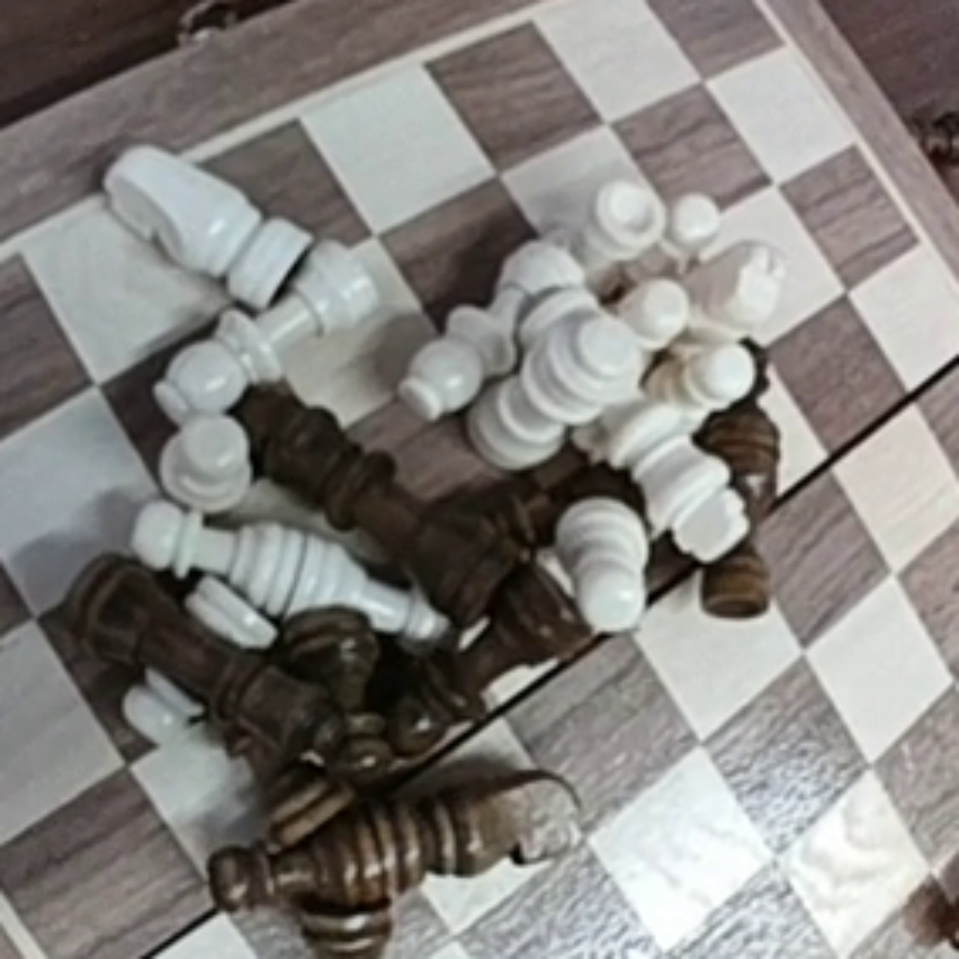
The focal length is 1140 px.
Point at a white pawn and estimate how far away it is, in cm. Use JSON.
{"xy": [190, 211], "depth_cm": 19.0}
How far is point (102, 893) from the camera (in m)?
0.176
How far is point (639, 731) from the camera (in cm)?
21.4
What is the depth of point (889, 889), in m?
0.227
